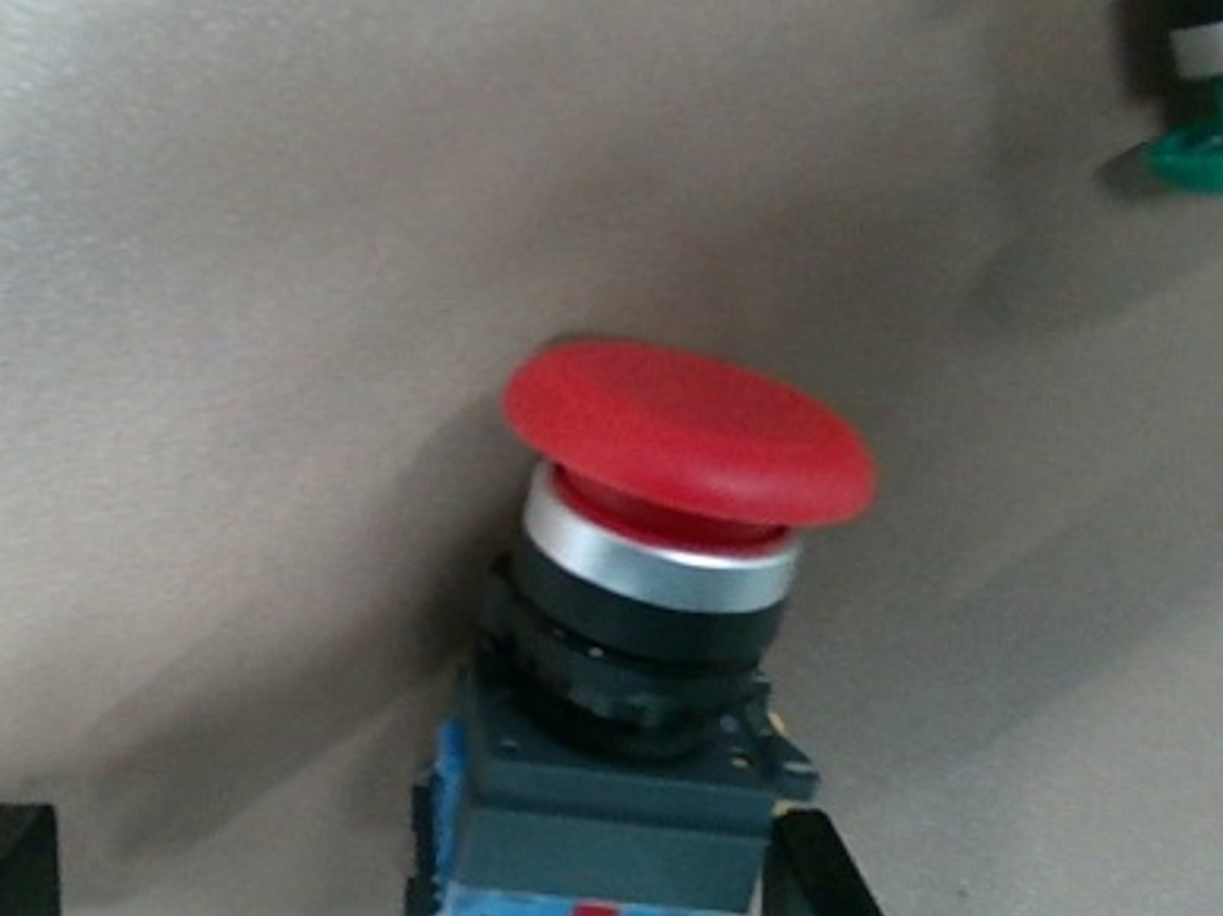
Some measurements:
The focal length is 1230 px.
Check the length of the red button. I'd put the red button at 39 millimeters.
Need depth of the red button from the camera. It's 120 millimeters away.
